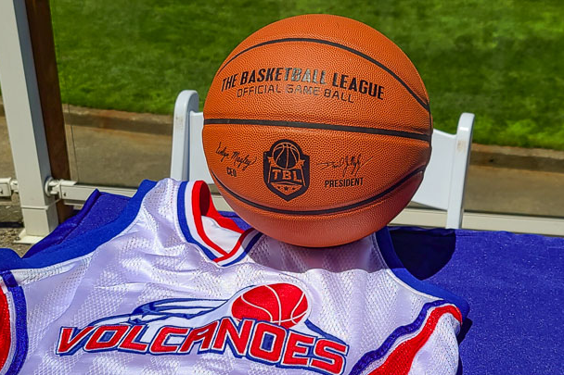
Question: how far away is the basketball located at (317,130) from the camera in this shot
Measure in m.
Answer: 1.072

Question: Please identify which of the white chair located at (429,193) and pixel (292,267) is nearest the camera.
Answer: pixel (292,267)

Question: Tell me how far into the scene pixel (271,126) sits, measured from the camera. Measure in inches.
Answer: 42.6

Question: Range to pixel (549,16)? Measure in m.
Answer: 1.782

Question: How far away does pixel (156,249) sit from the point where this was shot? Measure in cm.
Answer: 122.2

